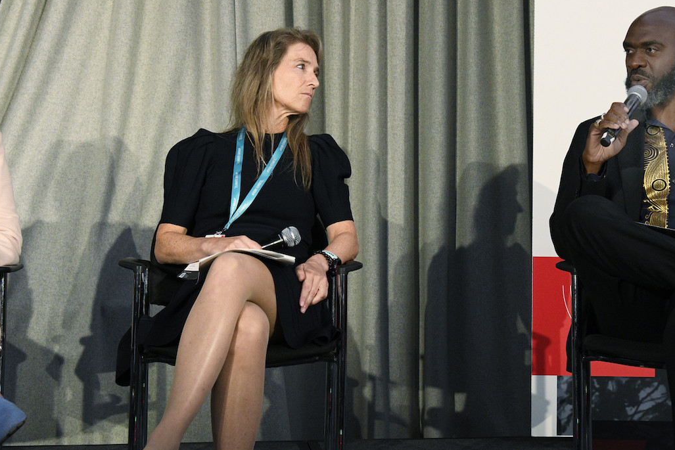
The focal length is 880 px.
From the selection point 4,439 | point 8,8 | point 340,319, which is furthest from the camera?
point 8,8

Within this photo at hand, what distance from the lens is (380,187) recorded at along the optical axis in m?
3.27

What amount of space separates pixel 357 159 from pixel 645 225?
1411mm

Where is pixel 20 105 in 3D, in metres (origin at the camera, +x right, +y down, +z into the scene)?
(-1.14, -0.43, 3.13)

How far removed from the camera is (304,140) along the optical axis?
8.06 ft

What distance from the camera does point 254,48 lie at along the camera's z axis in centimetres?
250

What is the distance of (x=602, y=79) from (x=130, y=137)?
1.77 meters

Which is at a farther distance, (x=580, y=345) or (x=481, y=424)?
(x=481, y=424)

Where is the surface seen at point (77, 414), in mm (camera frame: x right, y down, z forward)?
(-934, 679, 3140)

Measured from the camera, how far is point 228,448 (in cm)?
194

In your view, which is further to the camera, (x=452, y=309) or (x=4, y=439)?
(x=452, y=309)

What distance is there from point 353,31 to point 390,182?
0.58m

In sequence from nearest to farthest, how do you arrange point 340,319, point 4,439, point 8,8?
1. point 4,439
2. point 340,319
3. point 8,8

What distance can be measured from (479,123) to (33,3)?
169 cm

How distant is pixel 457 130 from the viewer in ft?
10.9

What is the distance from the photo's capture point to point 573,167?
2329mm

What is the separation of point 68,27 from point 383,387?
1765 mm

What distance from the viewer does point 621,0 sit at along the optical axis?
10.9 feet

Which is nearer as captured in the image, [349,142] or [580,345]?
[580,345]

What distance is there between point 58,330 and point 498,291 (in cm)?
162

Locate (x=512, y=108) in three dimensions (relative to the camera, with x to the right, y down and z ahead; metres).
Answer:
(0.67, -0.44, 3.33)

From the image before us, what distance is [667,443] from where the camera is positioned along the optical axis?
3073mm

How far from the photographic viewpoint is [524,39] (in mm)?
3354
